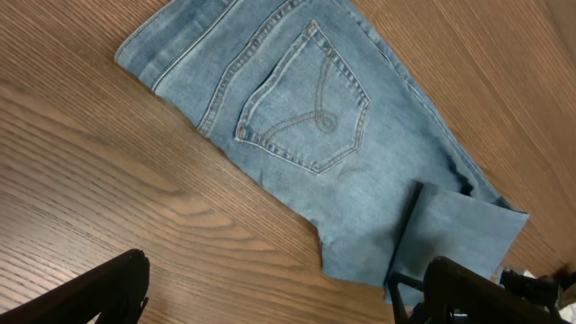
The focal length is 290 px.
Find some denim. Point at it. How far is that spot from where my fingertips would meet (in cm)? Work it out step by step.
Where the fingertips would meet: pixel (286, 267), depth ≈ 9.5 cm
Denim: pixel (289, 82), depth ≈ 32.1 cm
Forward = object depth - fingertip depth = 32.1 - 9.5 = 22.6 cm
Right of the fingertips ≈ 0.1 cm
Down from the fingertips ≈ -12.3 cm
Straight-line distance = √(forward² + right² + down²) = √(22.6² + 0.1² + (-12.3)²) = 25.7 cm
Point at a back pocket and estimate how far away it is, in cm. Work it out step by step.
Pixel: (302, 115)
Edge pixels: (277, 156), (349, 66)
Size in pixels = √((349 - 277)² + (156 - 66)²) = 115 px
True size ≈ 13.4 cm
Distance from the camera = focal length × true size / size in pixels = 290 × 13.4 / 115 = 33.8 cm
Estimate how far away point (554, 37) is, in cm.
47.2
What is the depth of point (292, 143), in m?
0.333
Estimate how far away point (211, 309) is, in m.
0.331
